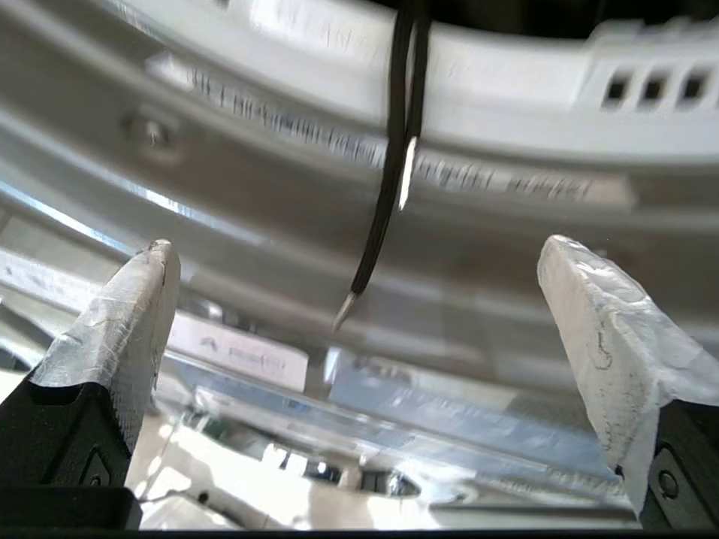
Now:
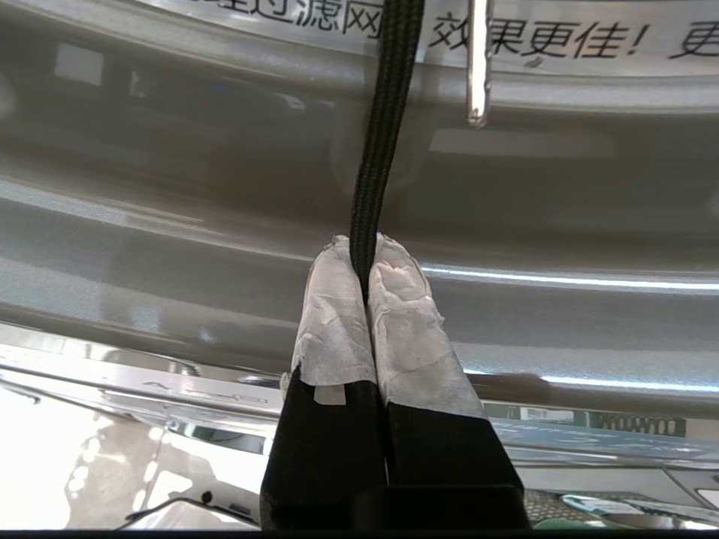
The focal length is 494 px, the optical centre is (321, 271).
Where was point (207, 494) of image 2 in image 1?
[204, 495]
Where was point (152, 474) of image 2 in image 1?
[155, 468]
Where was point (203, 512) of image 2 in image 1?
[196, 510]
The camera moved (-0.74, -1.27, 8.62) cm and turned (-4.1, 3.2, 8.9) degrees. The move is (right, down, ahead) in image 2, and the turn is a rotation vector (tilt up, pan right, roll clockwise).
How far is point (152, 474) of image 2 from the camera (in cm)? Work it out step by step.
In image 1: (155, 468)
Lens distortion: small
Corrected for the turn = (155, 468) rotated by (4.1, -3.2, -8.9) degrees = (159, 456)
Parallax in y = 456 - 474 = -18 px
Pixels from centre = 456 - 271 = 185 px
Depth = (focal length * move down - pixels from centre * move ahead) / parallax = (494 * (-1.27) - 185 * 8.62) / (-18) = (-627.38 - 1594.7) / (-18) = -2222.08 / (-18) = 123.4 cm
